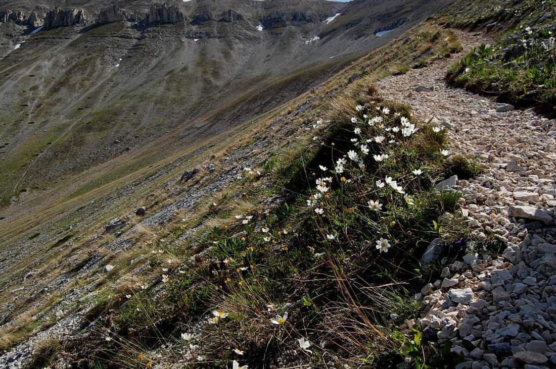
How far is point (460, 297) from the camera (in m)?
2.658
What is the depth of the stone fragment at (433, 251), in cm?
327.0
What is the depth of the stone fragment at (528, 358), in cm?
200.2
